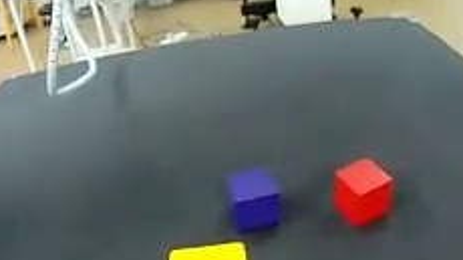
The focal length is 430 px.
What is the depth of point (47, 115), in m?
0.506
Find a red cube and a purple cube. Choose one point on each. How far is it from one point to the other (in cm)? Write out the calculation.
Red cube: pixel (363, 186), depth ≈ 26.7 cm
Purple cube: pixel (254, 192), depth ≈ 28.3 cm
Offset across the image ≈ 7.1 cm
Depth offset = 28.3 - 26.7 = 1.6 cm
Distance = √(offset across the image² + depth offset²) = √(7.1² + 1.6²) = 7.3 cm
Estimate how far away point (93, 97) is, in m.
0.522
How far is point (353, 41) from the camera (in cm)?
53.1
